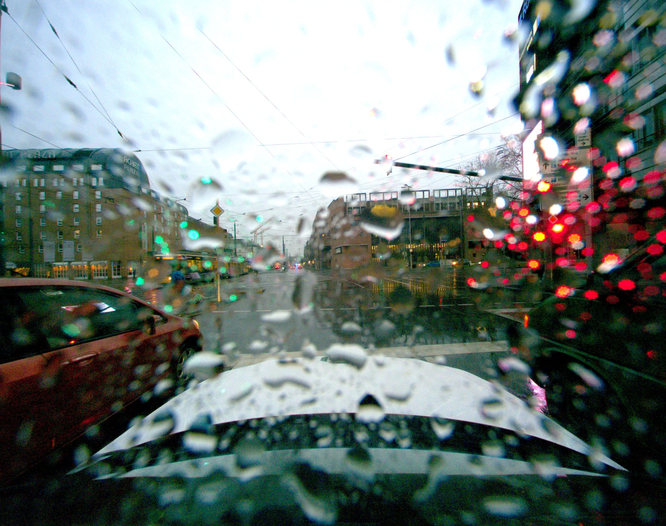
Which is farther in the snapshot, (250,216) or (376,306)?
(250,216)

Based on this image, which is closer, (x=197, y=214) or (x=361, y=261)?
(x=197, y=214)

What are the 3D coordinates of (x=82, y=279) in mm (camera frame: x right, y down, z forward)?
(-2223, 151, 2170)

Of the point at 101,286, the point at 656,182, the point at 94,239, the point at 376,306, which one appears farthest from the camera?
the point at 94,239

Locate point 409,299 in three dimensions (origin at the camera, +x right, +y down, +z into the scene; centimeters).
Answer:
(1214, 636, 4194)

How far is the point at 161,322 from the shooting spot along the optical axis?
260 cm

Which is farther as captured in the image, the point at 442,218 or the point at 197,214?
the point at 442,218

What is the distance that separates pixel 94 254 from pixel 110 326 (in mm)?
70362

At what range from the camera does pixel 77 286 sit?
2.07 meters

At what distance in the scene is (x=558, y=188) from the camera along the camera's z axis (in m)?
12.3

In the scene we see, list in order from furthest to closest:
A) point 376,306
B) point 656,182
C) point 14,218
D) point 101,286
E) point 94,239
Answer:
point 94,239, point 656,182, point 376,306, point 14,218, point 101,286

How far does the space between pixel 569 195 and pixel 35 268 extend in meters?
17.4

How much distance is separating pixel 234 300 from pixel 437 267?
3950 centimetres

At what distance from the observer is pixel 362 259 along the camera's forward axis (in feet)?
221

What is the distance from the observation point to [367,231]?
219 feet

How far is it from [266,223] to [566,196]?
14.6 m

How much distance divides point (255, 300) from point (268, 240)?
2803 millimetres

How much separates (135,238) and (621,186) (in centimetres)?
7504

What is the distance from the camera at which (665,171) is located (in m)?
9.79

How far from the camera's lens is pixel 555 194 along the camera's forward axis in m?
12.3

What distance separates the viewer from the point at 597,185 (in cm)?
1164

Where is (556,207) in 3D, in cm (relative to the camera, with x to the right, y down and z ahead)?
(1078, -261, 1228)

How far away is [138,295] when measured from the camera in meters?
2.61
